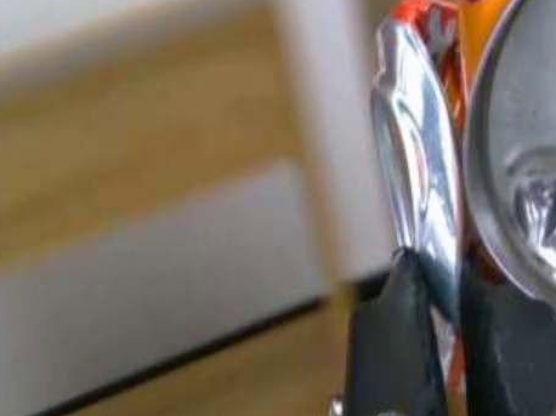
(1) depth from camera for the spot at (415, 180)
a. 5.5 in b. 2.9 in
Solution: a. 5.5 in
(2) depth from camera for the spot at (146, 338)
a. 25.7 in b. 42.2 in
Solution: b. 42.2 in
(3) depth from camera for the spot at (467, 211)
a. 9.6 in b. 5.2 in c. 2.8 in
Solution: b. 5.2 in
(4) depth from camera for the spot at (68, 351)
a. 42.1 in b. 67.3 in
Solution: a. 42.1 in
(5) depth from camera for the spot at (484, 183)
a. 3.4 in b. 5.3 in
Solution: b. 5.3 in
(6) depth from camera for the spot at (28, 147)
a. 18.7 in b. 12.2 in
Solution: a. 18.7 in
